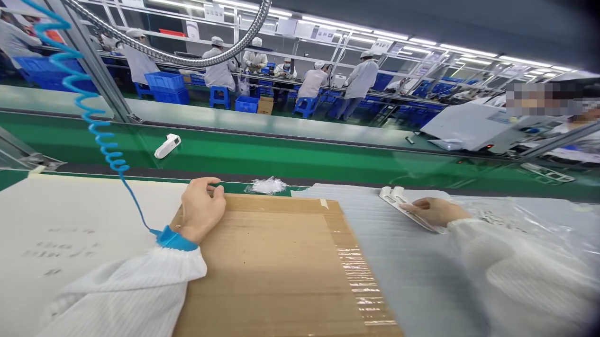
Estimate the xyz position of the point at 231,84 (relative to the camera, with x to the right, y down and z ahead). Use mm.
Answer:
(-1265, -2083, 2491)

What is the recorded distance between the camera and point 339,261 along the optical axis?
11.32 inches

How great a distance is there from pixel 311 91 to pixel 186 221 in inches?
137.41

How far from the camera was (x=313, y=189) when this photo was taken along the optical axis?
43.1 centimetres

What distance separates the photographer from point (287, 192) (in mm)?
386

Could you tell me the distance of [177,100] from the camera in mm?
2313

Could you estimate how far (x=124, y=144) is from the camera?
492 mm

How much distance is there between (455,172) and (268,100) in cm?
255.3

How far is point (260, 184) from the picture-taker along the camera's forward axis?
1.136ft

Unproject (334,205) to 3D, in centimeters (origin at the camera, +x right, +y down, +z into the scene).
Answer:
(8.0, 12.2, 39.6)

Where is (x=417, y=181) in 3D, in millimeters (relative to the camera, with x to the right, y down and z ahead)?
(942, 145, 1499)

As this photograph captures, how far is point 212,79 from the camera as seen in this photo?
2359 millimetres

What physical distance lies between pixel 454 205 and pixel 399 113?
668.9cm

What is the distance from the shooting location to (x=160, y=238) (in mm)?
163

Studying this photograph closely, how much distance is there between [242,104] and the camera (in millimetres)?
2593
